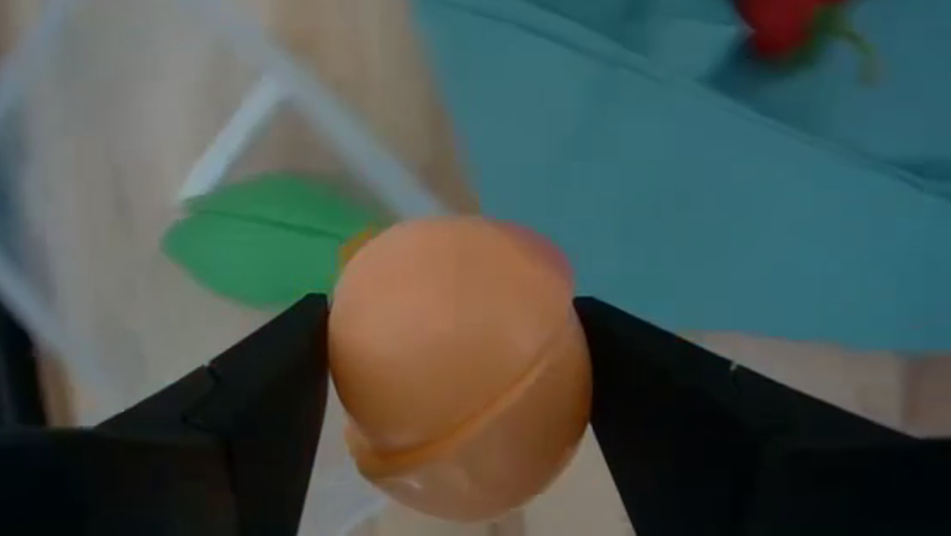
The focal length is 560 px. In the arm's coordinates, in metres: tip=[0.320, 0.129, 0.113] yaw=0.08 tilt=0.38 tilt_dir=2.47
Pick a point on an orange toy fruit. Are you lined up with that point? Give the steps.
Orange toy fruit: pixel (455, 367)
Where the gripper would land: (455, 329)
Gap right in the image: about 0.005 m
Gap up in the image: about 0.002 m
Image right, in the arm's axes = (cos(yaw), sin(yaw)) = (cos(0.08), sin(0.08)) = (0.997, 0.080)
Image up, in the arm's axes = (-sin(yaw), cos(yaw)) = (-0.080, 0.997)
Move = gap right * image right + gap up * image up = 0.005 * (0.997, 0.080) + 0.002 * (-0.080, 0.997) = (0.005, 0.002) m
Target = tip + move = (0.320, 0.129) + (0.005, 0.002) = (0.325, 0.131) m
Distance to move = sqrt(0.005^2 + 0.002^2) = 0.005 m
Lined up (within 0.02 m)? 0.005 < 0.02, so yes
